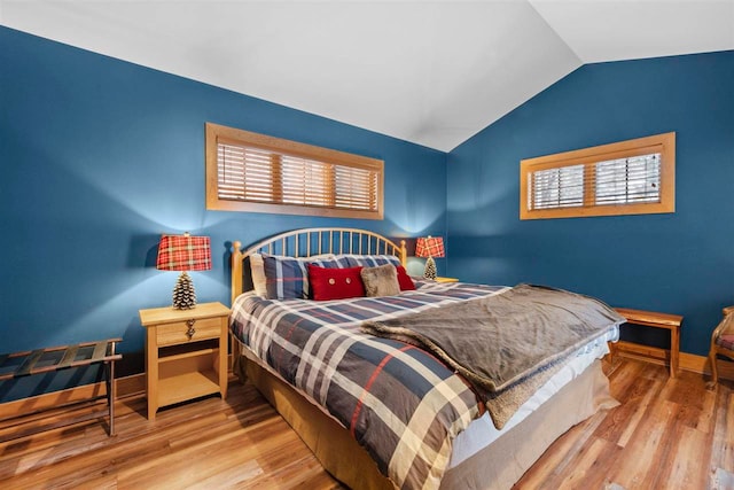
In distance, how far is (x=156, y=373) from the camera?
203 centimetres

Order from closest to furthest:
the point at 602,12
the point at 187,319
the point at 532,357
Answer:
the point at 532,357
the point at 187,319
the point at 602,12

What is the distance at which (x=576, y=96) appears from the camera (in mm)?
3510

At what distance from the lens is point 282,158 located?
10.3ft

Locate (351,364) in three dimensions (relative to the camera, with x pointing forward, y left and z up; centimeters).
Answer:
(133, 6, -49)

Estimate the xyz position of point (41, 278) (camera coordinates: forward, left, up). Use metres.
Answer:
(2.10, 2.11, -0.22)

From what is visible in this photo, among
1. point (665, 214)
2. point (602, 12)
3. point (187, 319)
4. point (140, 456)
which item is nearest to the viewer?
point (140, 456)

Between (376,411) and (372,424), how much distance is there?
46 millimetres

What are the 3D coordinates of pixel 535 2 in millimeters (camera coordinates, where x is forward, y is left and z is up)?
(2473, -1284, 1850)

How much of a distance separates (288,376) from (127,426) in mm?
1116

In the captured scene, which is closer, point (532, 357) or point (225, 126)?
point (532, 357)

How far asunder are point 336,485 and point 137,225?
86.9 inches

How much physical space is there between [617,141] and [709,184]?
2.67 ft

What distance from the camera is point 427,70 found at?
10.0 feet

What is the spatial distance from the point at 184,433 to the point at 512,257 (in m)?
3.75

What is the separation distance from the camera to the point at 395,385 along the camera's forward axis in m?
1.14

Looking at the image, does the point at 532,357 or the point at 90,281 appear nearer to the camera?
the point at 532,357

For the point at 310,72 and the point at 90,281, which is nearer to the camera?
the point at 90,281

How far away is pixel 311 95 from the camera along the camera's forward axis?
3043 mm

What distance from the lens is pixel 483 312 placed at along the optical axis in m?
1.80

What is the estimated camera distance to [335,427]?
1484mm

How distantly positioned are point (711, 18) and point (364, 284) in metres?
3.24

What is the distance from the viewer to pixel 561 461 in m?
1.62
